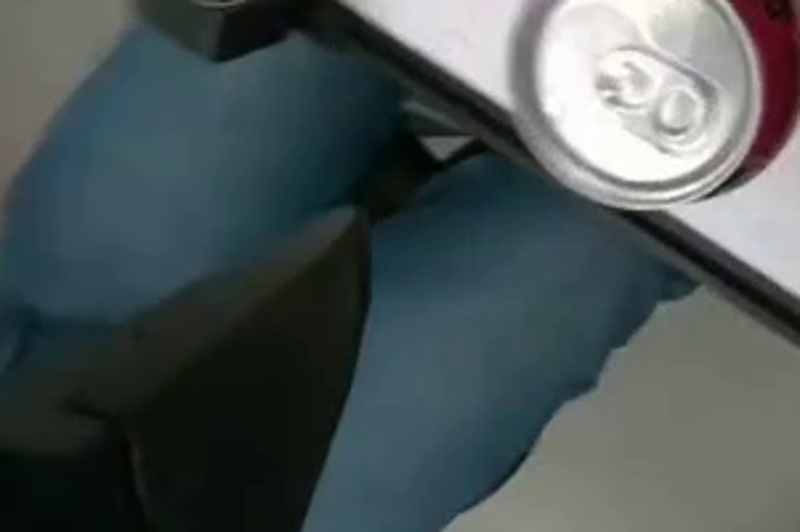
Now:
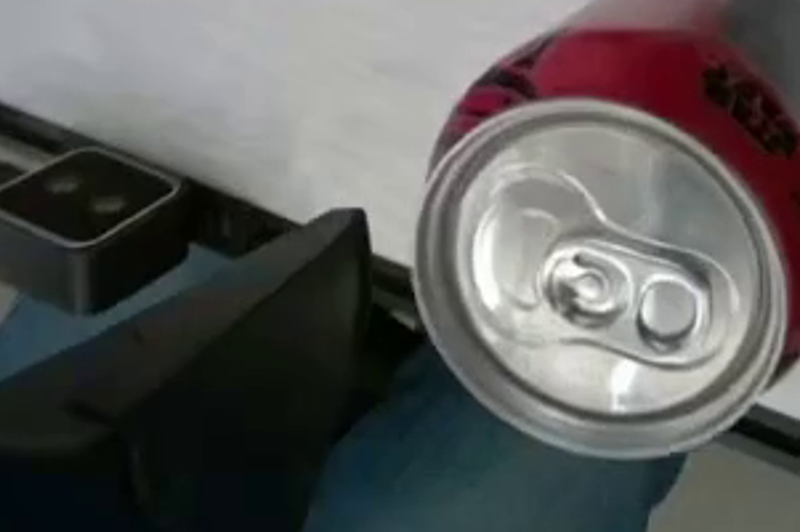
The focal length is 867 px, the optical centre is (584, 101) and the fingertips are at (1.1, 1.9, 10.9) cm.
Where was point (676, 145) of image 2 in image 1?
[711, 2]
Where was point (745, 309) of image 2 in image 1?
[729, 124]
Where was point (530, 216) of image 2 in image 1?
[597, 29]
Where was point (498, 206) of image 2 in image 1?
[576, 17]
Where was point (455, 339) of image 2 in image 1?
[522, 105]
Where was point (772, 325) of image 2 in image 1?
[743, 140]
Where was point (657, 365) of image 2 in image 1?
[660, 149]
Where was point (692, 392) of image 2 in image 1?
[678, 173]
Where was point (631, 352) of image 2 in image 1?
[644, 136]
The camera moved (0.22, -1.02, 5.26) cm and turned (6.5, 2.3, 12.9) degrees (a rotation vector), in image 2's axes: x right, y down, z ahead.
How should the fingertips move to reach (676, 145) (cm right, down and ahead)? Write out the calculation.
Match in image 1: (711, 2)
Lens distortion: small
Without the rotation = (711, 2) rotated by (-6.5, -2.3, -12.9) degrees = (661, 79)
Shift in y = 79 - 145 = -66 px
Pixels from centre = 79 - 101 = -22 px
Depth = (focal length * move down - pixels from centre * move ahead) / shift = (867 * (-1.02) - (-22) * 5.26) / (-66) = (-884.34 - (-115.72)) / (-66) = -768.62 / (-66) = 11.6 cm
Right of the camera = (x - centre x) * depth / focal length = (676 - 584) * 11.6 / 867 = 1.2 cm
Down from the camera = (y - centre y) * depth / focal length = (145 - 101) * 11.6 / 867 = 0.6 cm
Offset = (right, down, depth) - fingertips = (1.2, 0.6, 11.6) - (1.1, 1.9, 10.9) = (0.1, -1.3, 0.7) cm
Between the fingers? maybe
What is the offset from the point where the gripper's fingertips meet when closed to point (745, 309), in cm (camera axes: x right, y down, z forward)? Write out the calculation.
Match in image 1: (729, 124)
Lens distortion: small
Without the rotation = (729, 124) rotated by (-6.5, -2.3, -12.9) degrees = (707, 193)
Shift in y = 193 - 309 = -116 px
Pixels from centre = 193 - 101 = 92 px
Depth = (focal length * move down - pixels from centre * move ahead) / shift = (867 * (-1.02) - 92 * 5.26) / (-116) = (-884.34 - 483.92) / (-116) = -1368.26 / (-116) = 11.8 cm
Right of the camera = (x - centre x) * depth / focal length = (745 - 584) * 11.8 / 867 = 2.2 cm
Down from the camera = (y - centre y) * depth / focal length = (309 - 101) * 11.8 / 867 = 2.8 cm
Offset = (right, down, depth) - fingertips = (2.2, 2.8, 11.8) - (1.1, 1.9, 10.9) = (1.1, 0.9, 0.9) cm
Between the fingers? maybe
